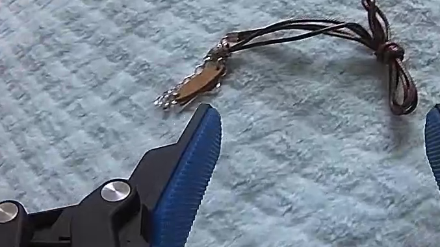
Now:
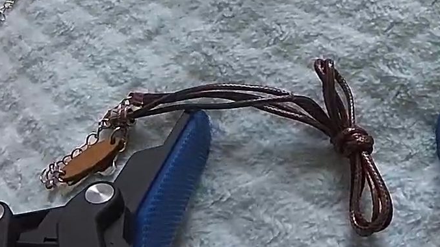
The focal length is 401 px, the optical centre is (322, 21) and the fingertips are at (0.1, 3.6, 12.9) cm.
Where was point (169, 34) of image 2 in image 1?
out of view
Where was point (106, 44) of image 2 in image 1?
[203, 4]
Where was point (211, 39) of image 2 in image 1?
out of view
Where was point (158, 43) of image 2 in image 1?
[245, 0]
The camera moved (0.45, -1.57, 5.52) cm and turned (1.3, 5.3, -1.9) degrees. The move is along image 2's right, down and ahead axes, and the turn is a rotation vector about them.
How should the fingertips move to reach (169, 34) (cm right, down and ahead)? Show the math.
In image 1: out of view, so can't triangulate
Depth: about 13.8 cm
Right of the camera: about -5.5 cm
Down from the camera: about 0.5 cm
From the fingertips = (right, down, depth) - fingertips = (-5.5, 0.5, 13.8) - (0.1, 3.6, 12.9) = (-5.6, -3.1, 0.9) cm
Is that point where the fingertips would close? no
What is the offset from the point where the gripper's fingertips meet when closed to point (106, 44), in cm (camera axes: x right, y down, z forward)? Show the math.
In image 1: (203, 4)
Lens distortion: too large to triangulate
Depth: about 13.8 cm
Right of the camera: about -8.3 cm
Down from the camera: about 0.9 cm
From the fingertips = (right, down, depth) - fingertips = (-8.3, 0.9, 13.8) - (0.1, 3.6, 12.9) = (-8.4, -2.7, 0.9) cm
Is that point where the fingertips would close? no
